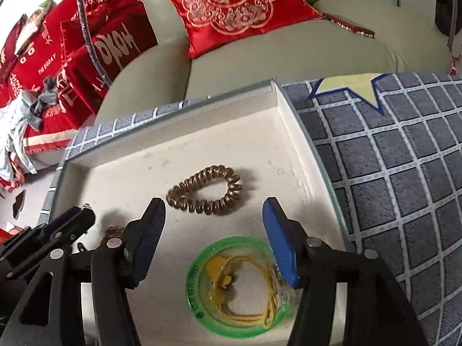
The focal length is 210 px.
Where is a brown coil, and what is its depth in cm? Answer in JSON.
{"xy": [178, 197], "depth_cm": 16.7}
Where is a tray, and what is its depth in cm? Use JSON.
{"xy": [253, 132], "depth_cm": 19.5}
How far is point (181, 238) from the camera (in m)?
0.16
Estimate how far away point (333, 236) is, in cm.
10.6
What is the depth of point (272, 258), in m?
0.12
